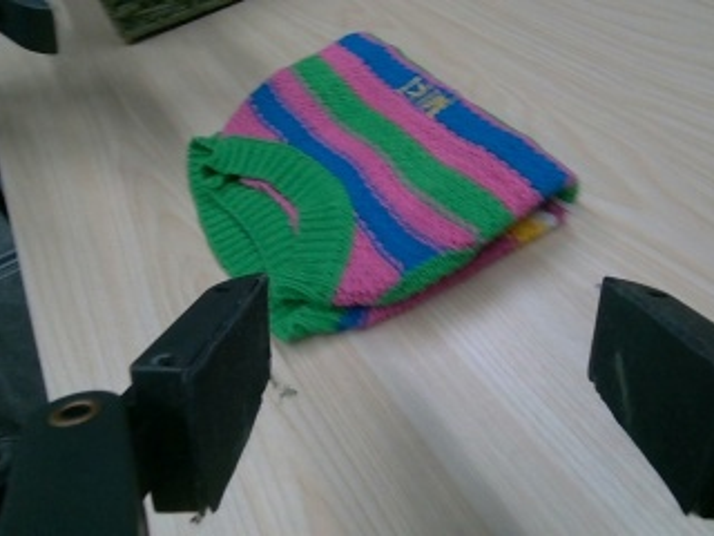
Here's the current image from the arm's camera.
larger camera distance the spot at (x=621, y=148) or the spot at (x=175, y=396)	the spot at (x=621, y=148)
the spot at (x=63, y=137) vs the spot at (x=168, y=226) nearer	the spot at (x=168, y=226)
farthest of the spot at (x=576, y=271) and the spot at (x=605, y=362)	the spot at (x=576, y=271)
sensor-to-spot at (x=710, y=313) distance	6 inches
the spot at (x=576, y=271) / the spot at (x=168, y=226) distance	7 inches
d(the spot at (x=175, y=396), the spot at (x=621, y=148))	9 inches
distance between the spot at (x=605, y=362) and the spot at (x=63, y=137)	13 inches
